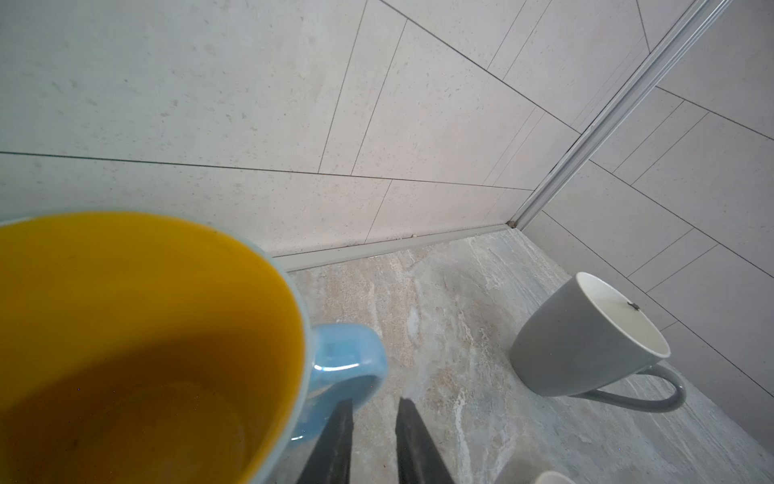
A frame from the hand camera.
1. Could you work out how far sideways the hand needs to shift to line up with the grey mug (inches)? A rough figure will do. Number only. Use signs: + is left.
-7
2. Project the fingertip-to-grey mug vector onto the approach axis: how long is it (inches)? A rough figure will do. Number only.
4
3. How far the fingers are from the handle at (670, 404) (inches)? A rough figure will do. Number only.
11
